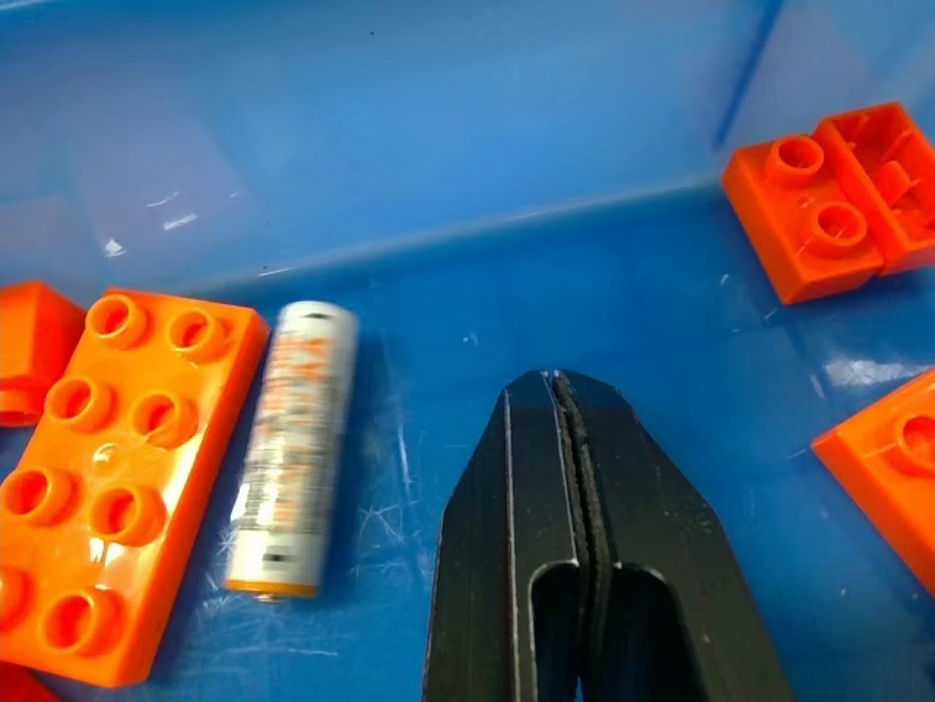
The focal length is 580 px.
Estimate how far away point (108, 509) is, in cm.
9.3
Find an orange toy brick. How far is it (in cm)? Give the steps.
Position in the image: (101, 476)
Edges: (42, 670), (175, 297)
Size in the image = sqrt((175 - 42)**2 + (670 - 297)**2) = 396 px
Physical size ~ 6.3 cm
Depth = focal length * physical size / size in the image = 580 * 6.3 / 396 = 9.2 cm
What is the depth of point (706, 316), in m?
0.112
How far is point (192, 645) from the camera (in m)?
0.094
